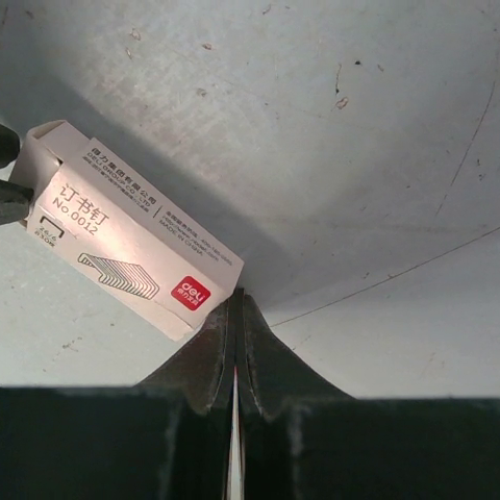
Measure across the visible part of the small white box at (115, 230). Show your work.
Actual size ≈ 3.1 cm
Edge pixels: (82, 272), (151, 186)
Size in the image = √((151 − 82)² + (272 − 186)²) = 110 px
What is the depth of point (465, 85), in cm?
10.0
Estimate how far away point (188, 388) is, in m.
0.074
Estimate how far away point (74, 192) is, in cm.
11.2
